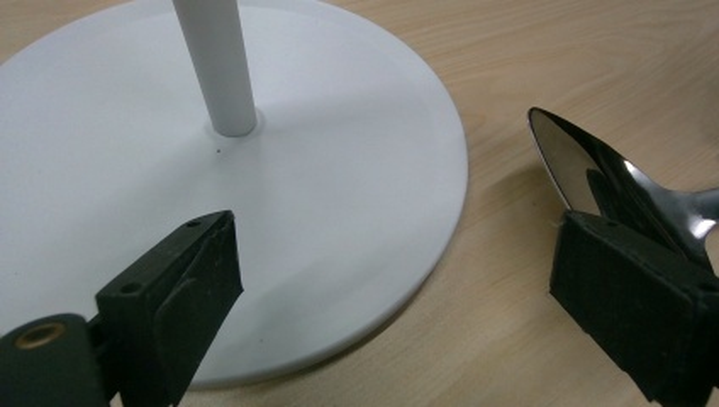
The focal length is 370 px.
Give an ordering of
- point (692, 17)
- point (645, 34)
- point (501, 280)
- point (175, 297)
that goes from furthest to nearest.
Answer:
point (692, 17)
point (645, 34)
point (501, 280)
point (175, 297)

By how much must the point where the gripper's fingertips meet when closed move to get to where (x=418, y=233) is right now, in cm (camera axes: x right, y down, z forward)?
(1.3, 0.4, 3.2)

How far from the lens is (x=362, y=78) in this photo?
0.187m

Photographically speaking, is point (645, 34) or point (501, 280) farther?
point (645, 34)

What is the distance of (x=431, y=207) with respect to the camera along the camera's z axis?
0.152 meters

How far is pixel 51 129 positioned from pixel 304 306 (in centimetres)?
12.7

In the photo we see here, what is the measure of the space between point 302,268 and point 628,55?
26.8 centimetres

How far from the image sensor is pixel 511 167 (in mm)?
184

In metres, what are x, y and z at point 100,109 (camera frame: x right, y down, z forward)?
(-0.112, -0.041, 0.158)

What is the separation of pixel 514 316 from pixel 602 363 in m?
0.036

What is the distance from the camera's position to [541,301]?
148 mm

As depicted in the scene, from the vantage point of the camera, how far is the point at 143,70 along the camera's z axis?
172mm

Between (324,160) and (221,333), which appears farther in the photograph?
(324,160)

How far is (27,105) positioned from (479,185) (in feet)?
0.654

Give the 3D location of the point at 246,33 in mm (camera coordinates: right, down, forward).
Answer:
(-60, -91, 196)

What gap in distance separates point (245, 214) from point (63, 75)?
0.110 metres

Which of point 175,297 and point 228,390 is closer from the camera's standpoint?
point 175,297

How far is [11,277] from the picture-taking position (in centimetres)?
11.9

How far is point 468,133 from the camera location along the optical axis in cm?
19.2

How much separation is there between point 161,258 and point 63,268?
8.3 centimetres

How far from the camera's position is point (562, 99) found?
8.52 inches

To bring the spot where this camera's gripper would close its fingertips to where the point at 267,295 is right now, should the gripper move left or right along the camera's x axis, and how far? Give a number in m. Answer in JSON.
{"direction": "left", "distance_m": 0.041}

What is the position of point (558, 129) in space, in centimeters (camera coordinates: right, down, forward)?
(7.9, -2.9, 14.5)

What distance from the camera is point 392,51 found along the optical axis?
0.659 ft

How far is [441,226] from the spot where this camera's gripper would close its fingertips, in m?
0.041

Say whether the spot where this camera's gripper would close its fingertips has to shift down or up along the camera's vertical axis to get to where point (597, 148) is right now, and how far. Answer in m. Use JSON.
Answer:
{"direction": "up", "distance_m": 0.027}

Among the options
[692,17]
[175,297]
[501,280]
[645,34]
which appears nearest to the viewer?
[175,297]
